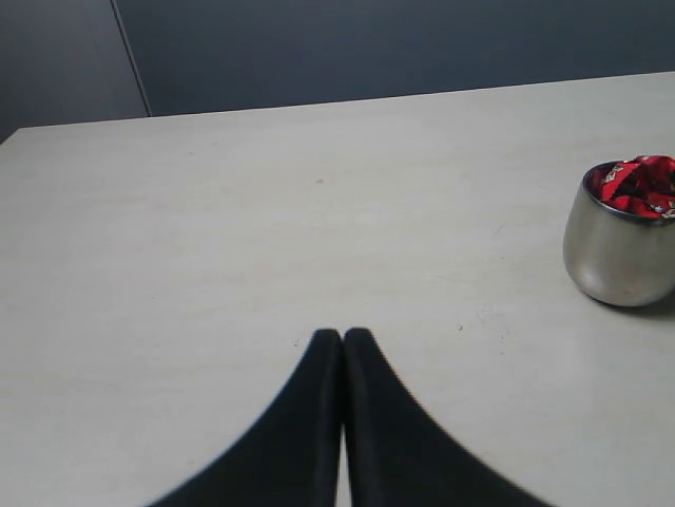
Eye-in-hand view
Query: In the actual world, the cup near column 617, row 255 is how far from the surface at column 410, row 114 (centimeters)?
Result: Looks like 36.9 centimeters.
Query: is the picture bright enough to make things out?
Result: yes, it's fairly well lit
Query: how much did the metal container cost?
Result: can't tell from the photo
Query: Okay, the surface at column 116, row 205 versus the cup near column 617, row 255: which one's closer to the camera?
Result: The cup near column 617, row 255 is the nearer one.
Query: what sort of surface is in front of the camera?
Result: a pale, mostly bare tabletop
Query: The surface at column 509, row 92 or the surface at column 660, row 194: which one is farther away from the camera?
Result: the surface at column 509, row 92
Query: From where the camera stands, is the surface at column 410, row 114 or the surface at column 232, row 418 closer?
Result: the surface at column 232, row 418
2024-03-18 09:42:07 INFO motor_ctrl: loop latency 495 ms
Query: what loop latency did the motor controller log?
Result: 495 ms
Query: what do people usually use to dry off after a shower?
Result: a towel
